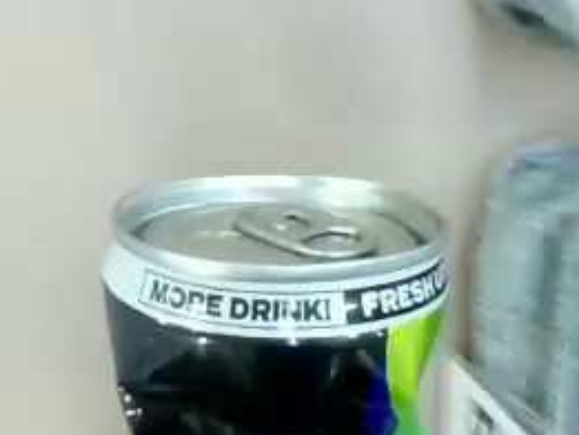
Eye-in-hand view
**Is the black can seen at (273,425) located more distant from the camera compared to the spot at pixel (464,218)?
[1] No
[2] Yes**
1

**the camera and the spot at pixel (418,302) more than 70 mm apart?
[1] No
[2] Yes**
2

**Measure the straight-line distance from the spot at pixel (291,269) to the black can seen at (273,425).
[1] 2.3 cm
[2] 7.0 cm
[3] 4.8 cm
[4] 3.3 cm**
1

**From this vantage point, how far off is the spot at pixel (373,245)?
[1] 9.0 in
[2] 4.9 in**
2

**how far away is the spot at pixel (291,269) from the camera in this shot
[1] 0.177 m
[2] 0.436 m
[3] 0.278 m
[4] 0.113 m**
4

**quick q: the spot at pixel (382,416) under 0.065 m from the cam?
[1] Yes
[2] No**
2

